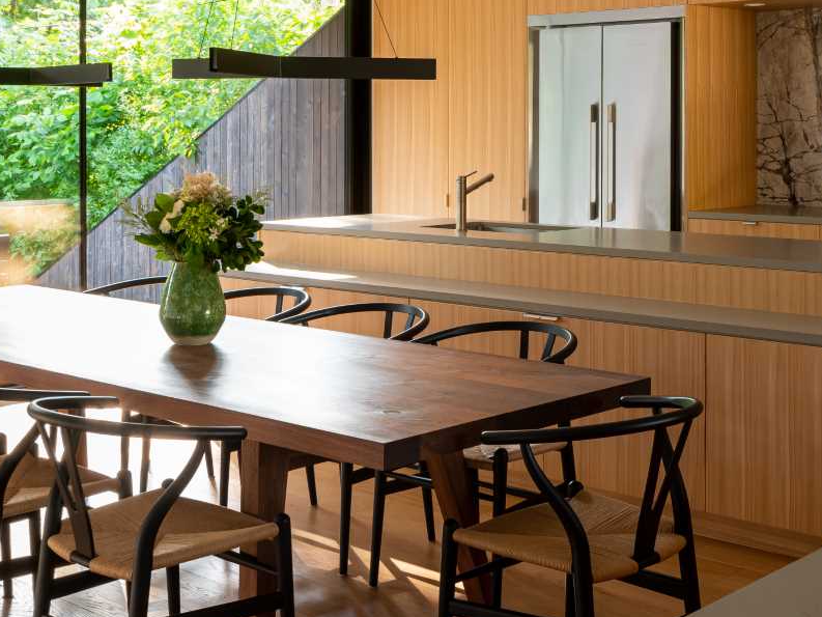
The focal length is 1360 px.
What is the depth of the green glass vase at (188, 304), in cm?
420.7
